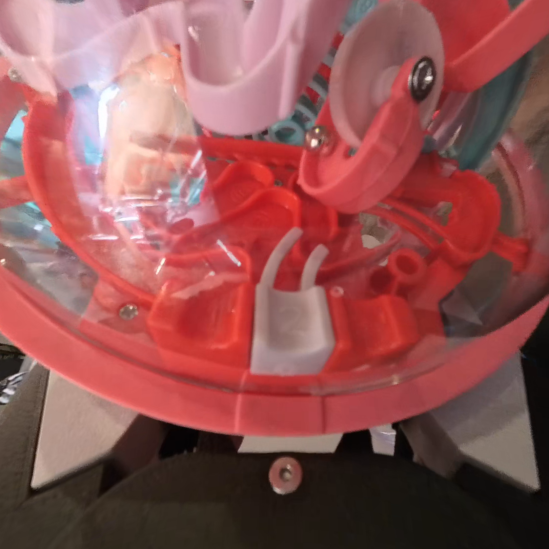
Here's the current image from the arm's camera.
At what distance from the camera does pixel 203,468 appear? Round it. Say it as you would aloud.

Five centimetres

Camera distance of pixel 508,449? Round it. Say it as you would aloud.

Five centimetres

Pixel 375,218 closer than 3 centimetres to the lens?

No

So which is further, pixel 448,19 or pixel 325,443?

Pixel 325,443

What's the length of the vector from pixel 325,443 to pixel 203,468? Round it. Say it as you would aloud.

Twenty-two centimetres

Can you measure pixel 204,368 to pixel 508,449? Round it. Say it as you would aloud.

Six centimetres

Camera-to-pixel 204,368 range? Round it. Say it as you would aloud.

Five centimetres

Work out how far pixel 282,127 is from pixel 375,218. Round it. Say it as you would aloud.

Three centimetres

